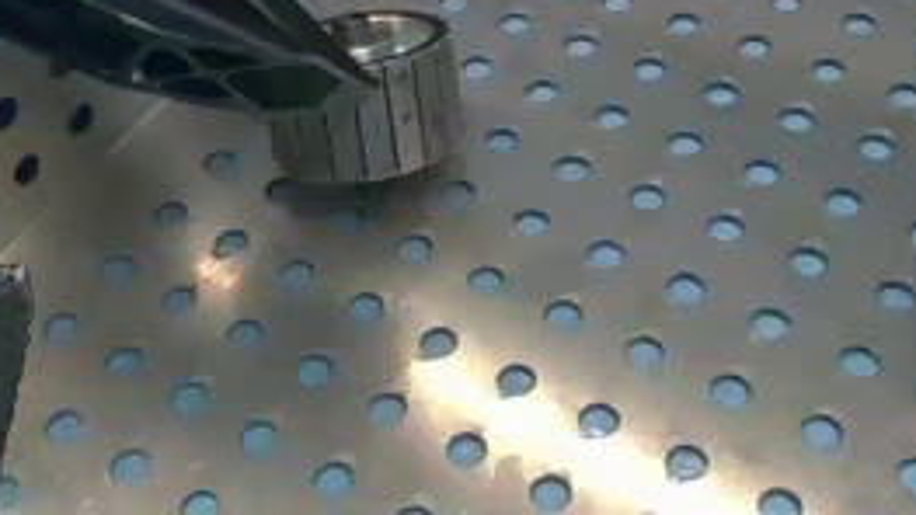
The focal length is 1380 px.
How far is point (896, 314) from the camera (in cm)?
23.2
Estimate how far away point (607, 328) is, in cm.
23.7
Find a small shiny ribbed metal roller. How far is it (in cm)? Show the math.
Pixel: (391, 133)
Opposite edges: (367, 12), (367, 182)
Size in the image = 182 - 12 = 170 px
Physical size ≈ 3.1 cm
Distance from the camera = focal length × physical size / size in the image = 1380 × 3.1 / 170 = 25.2 cm
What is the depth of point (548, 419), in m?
0.23
